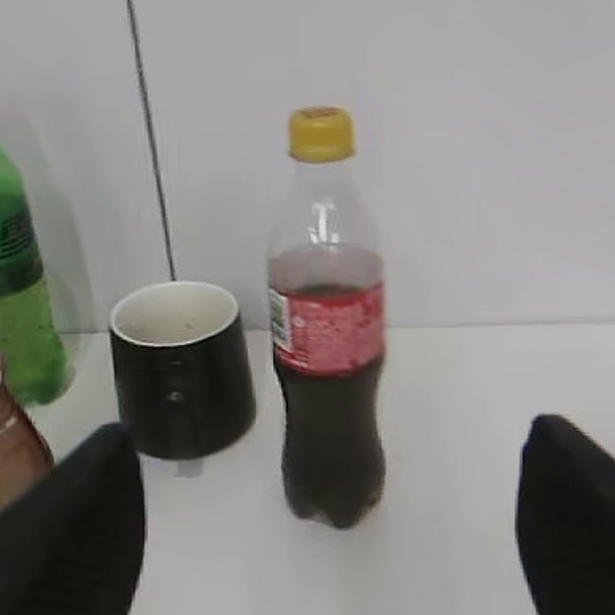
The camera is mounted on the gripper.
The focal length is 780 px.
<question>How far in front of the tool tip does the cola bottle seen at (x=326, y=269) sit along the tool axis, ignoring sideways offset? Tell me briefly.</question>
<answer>The cola bottle seen at (x=326, y=269): 23.5 cm.</answer>
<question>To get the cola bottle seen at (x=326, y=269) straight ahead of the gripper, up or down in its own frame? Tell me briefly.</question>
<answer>It's down.</answer>
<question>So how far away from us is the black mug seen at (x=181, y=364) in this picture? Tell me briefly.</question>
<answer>45.5 cm, roughly.</answer>
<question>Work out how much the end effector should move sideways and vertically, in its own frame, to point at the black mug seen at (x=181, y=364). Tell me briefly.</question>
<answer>The gripper should go 8.4 cm left and 13.9 cm down.</answer>
